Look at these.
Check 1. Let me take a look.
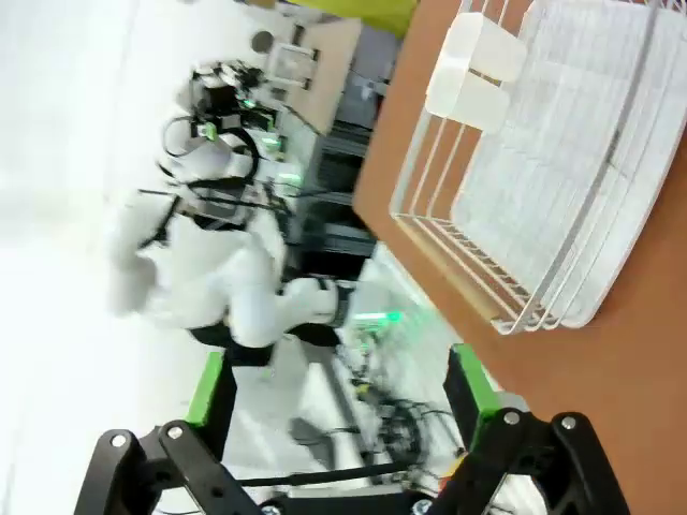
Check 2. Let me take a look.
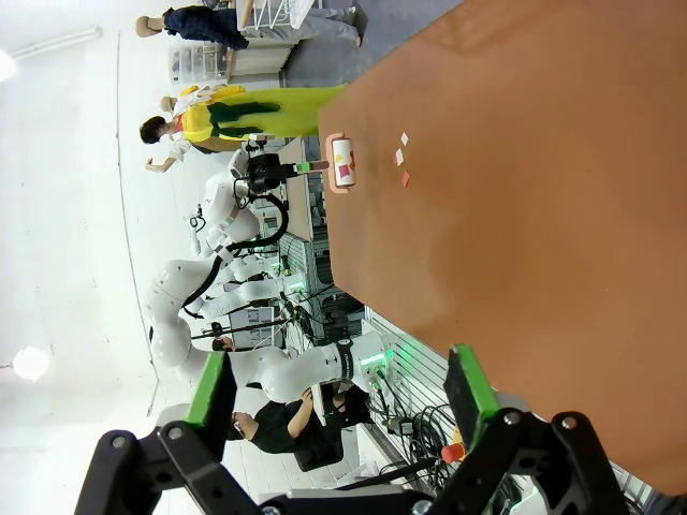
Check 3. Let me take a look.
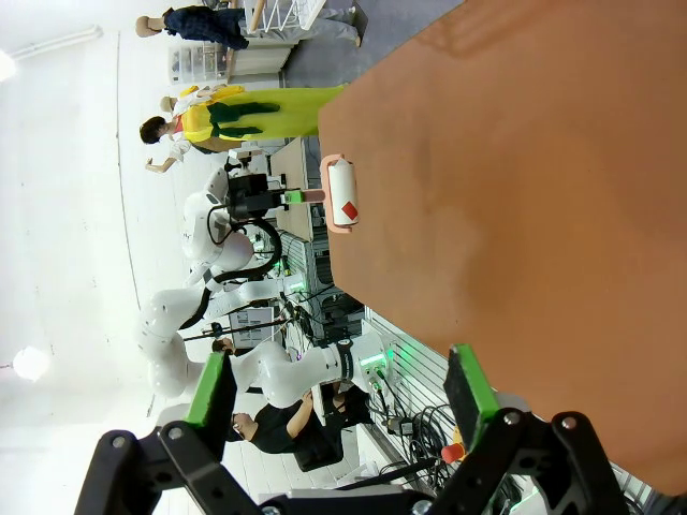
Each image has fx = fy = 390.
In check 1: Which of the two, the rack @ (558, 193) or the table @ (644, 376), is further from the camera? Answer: the rack
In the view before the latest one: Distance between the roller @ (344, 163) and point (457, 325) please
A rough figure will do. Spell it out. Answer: forty-three centimetres
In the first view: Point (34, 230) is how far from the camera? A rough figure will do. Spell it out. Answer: three hundred thirty-eight centimetres
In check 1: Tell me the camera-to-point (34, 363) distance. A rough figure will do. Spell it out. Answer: two hundred twenty-three centimetres
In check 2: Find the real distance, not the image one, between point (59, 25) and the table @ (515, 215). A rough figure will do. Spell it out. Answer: five hundred thirty centimetres
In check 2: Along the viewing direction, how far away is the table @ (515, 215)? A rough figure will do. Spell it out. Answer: forty-nine centimetres
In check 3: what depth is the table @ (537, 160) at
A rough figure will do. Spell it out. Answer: forty-three centimetres
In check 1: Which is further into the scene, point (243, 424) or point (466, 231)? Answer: point (243, 424)
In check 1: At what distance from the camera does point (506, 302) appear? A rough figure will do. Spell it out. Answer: fifty-four centimetres
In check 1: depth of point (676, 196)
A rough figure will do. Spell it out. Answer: thirty-one centimetres
